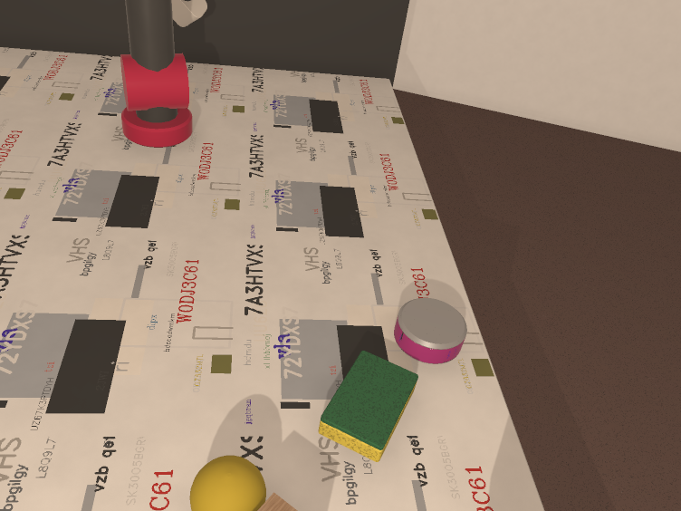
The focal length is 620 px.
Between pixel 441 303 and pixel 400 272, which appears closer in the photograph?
pixel 441 303

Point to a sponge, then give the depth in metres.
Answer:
[368,405], 0.645 metres

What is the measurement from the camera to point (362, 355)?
2.286 feet

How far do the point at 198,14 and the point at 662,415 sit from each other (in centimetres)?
166.6

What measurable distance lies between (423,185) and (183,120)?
16.50 inches

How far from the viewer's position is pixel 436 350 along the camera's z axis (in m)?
0.72

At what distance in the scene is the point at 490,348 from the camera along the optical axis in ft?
6.38

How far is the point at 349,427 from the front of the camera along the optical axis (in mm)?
621

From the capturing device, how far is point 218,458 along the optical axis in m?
0.54

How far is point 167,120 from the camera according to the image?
1.03m

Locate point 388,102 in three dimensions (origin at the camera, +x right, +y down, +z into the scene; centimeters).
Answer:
(10.0, -31.4, 127.2)

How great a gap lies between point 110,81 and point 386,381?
0.85 metres

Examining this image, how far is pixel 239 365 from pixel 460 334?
26.1 centimetres

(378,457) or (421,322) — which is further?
(421,322)

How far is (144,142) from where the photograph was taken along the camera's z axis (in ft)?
3.33

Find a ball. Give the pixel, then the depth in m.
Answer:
(226,493), 0.514 m

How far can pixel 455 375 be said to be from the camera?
0.73 metres

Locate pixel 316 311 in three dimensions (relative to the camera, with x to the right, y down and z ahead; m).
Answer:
(-0.030, 0.071, 0.782)

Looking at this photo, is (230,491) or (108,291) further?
(108,291)

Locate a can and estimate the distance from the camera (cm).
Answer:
(430, 331), 73.2 cm
